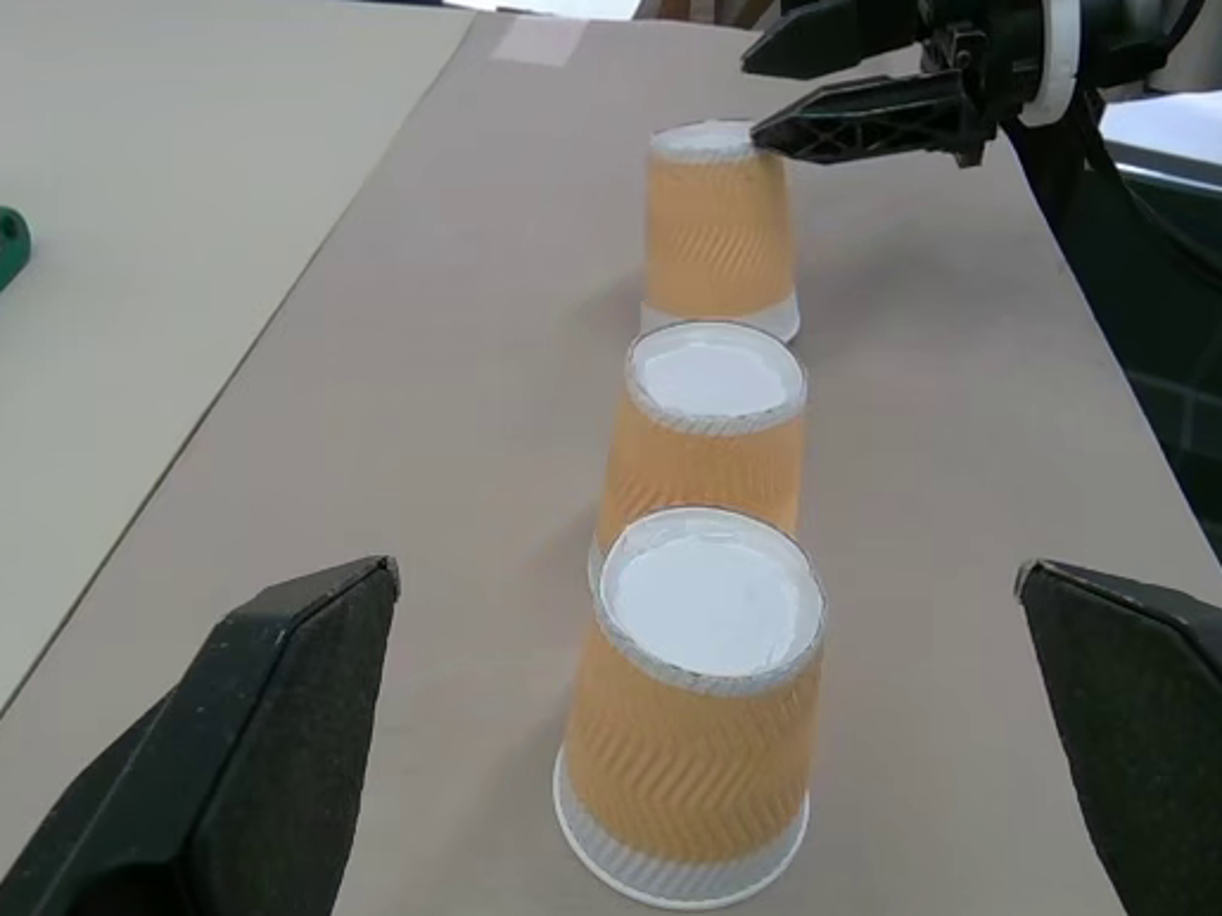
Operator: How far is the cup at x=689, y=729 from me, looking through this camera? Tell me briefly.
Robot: The cup at x=689, y=729 sits about 19.4 cm away.
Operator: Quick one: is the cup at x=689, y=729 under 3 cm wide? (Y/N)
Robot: N
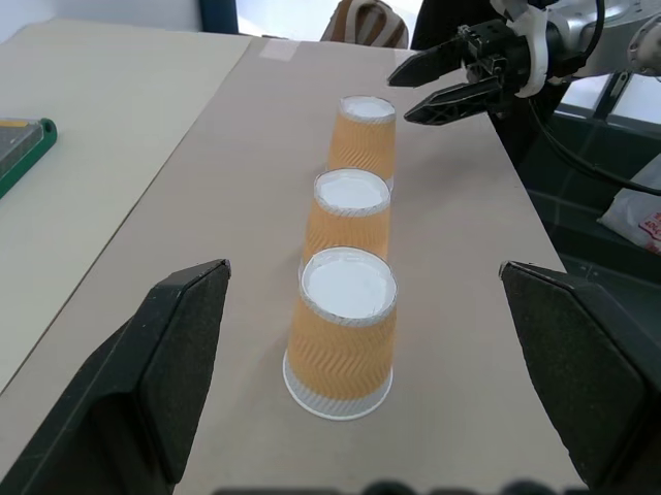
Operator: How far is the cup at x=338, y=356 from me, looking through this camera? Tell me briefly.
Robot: The cup at x=338, y=356 sits about 20.2 cm away.
